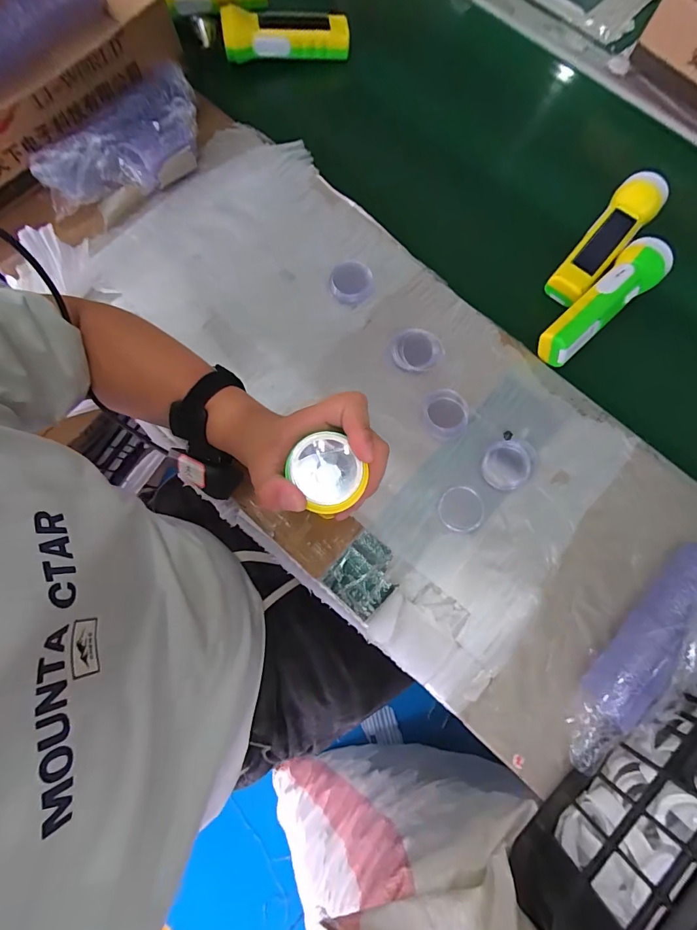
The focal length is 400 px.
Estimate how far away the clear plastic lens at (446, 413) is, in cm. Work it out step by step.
Opposite edges: (446, 389), (446, 437)
Real span: about 5.0 cm
Span in the image = 437 - 389 = 48 px
Distance from the camera = focal length * real span / span in the image = 400 * 5.0 / 48 = 41.7 cm
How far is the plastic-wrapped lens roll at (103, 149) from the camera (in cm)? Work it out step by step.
Opposite edges: (53, 205), (196, 105)
Real span: about 20.4 cm
Span in the image = sqrt((196 - 53)^2 + (205 - 105)^2) = 174 px
Distance from the camera = focal length * real span / span in the image = 400 * 20.4 / 174 = 46.9 cm
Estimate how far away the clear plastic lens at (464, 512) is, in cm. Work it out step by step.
Opposite edges: (461, 486), (461, 533)
Real span: about 4.8 cm
Span in the image = 533 - 486 = 47 px
Distance from the camera = focal length * real span / span in the image = 400 * 4.8 / 47 = 40.9 cm
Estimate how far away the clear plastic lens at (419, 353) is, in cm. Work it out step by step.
Opposite edges: (390, 351), (441, 351)
Real span: about 5.4 cm
Span in the image = 441 - 390 = 51 px
Distance from the camera = focal length * real span / span in the image = 400 * 5.4 / 51 = 42.4 cm
